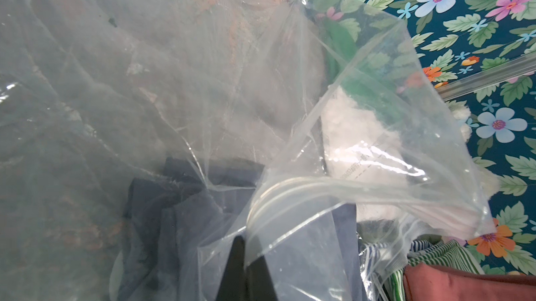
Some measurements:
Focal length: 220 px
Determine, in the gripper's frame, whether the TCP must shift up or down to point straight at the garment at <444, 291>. down
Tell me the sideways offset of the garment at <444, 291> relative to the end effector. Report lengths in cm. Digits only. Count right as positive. 21.6
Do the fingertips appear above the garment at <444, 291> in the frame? yes
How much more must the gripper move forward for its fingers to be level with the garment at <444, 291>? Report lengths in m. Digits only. 0.077
